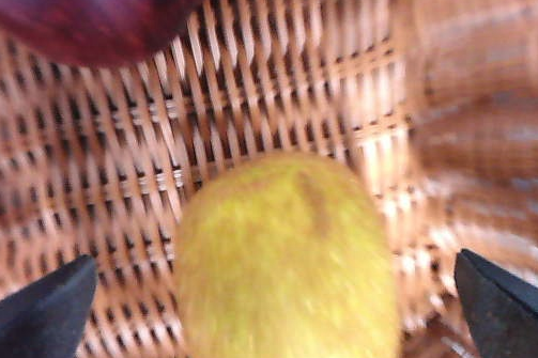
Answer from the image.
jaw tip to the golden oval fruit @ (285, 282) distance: 0.014 m
